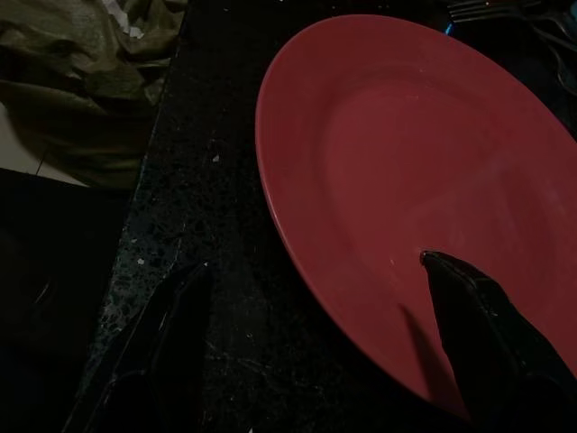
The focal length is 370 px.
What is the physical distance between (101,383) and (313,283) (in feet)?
0.206

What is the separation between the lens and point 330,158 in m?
0.161

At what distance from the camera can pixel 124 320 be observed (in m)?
0.109

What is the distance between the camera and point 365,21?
0.629 ft

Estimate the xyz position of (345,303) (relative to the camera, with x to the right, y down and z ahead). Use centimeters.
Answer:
(1.7, 3.0, 11.4)

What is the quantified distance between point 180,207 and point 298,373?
72mm

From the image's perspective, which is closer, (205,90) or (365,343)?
(365,343)

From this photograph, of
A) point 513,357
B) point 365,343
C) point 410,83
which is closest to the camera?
point 513,357

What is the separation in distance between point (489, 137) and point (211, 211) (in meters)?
0.174

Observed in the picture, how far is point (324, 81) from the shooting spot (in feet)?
0.559

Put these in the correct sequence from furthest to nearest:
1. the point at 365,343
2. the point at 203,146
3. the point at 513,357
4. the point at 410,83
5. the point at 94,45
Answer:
the point at 94,45 → the point at 410,83 → the point at 203,146 → the point at 365,343 → the point at 513,357

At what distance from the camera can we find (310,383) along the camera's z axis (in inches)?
4.74

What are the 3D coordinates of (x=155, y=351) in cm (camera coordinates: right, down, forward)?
(-2.6, 2.8, 7.0)

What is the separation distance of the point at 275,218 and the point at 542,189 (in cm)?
17.1

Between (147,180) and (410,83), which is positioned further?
(410,83)

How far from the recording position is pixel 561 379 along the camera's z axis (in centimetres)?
6.3

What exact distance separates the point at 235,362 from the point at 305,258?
4.0cm

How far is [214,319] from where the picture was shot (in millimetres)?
119

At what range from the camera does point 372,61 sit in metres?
0.196

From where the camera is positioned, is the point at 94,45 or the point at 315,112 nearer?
the point at 315,112

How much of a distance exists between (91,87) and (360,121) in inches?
24.12

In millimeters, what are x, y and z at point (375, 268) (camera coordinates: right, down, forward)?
(33, 23, 140)

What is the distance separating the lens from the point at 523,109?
0.222 meters
